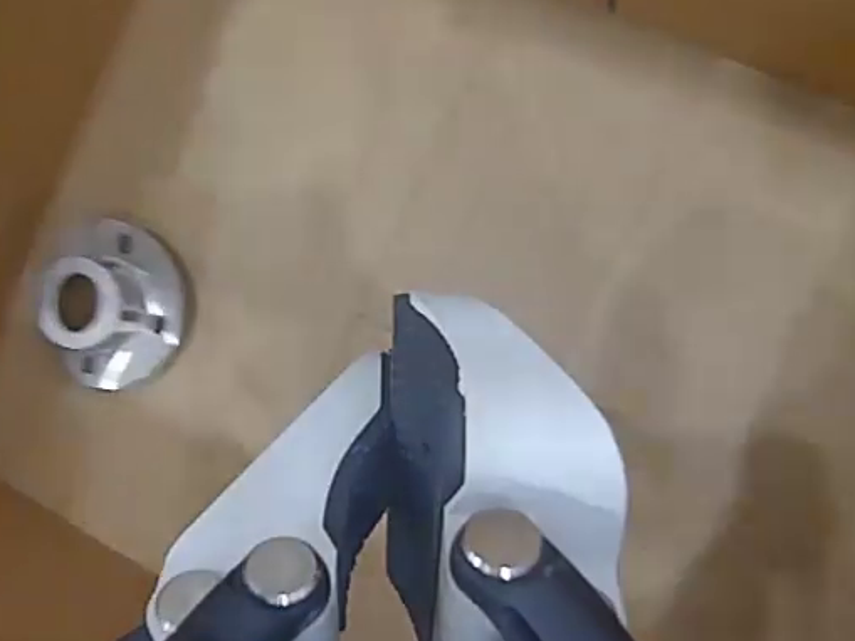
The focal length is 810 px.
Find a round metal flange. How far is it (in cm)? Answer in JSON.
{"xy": [115, 287], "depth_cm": 25.6}
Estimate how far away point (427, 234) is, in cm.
25.0
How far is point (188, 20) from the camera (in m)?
0.267
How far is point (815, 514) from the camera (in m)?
0.225
